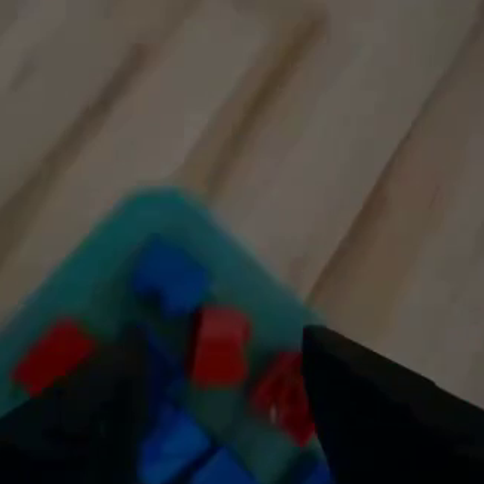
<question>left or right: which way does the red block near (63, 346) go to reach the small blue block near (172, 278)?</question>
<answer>right</answer>
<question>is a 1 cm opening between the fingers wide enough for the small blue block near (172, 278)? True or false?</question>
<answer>false</answer>
